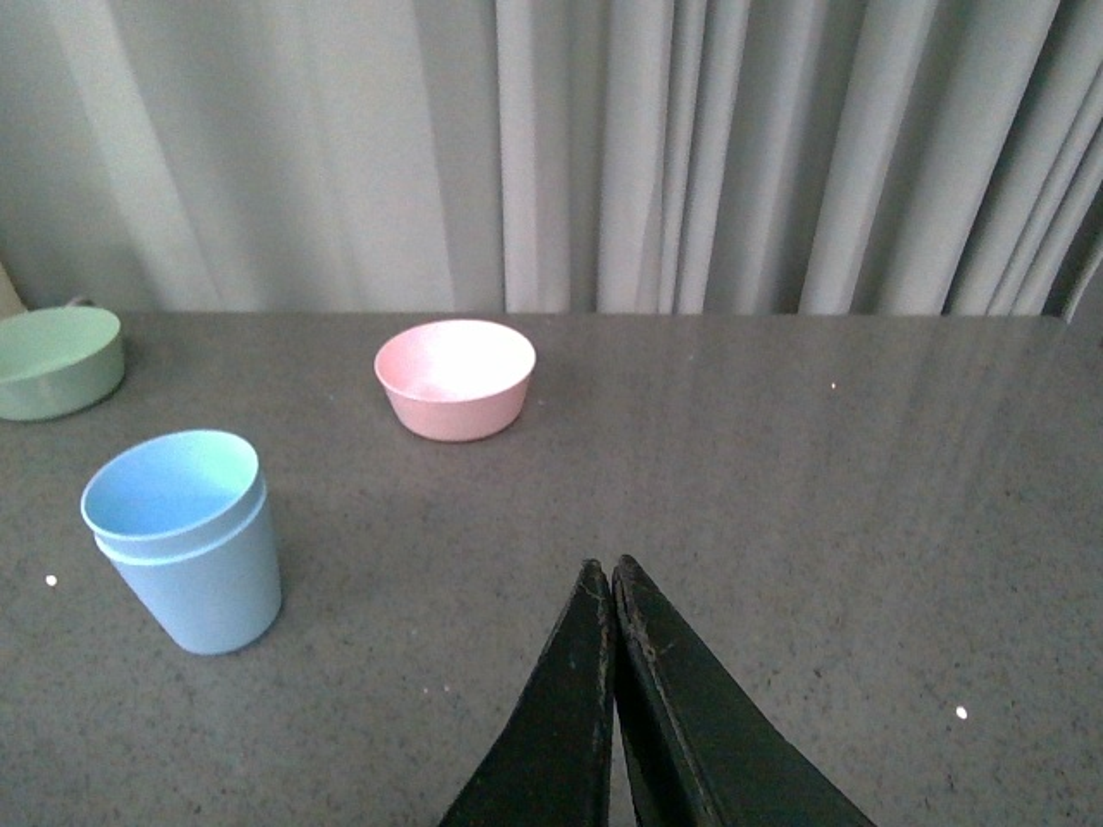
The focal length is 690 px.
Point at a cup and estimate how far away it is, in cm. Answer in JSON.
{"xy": [174, 552], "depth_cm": 29.8}
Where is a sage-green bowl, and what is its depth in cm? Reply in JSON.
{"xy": [43, 386], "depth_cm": 50.8}
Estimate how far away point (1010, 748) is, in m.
0.313
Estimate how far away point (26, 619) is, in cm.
36.9
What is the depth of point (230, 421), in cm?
52.6
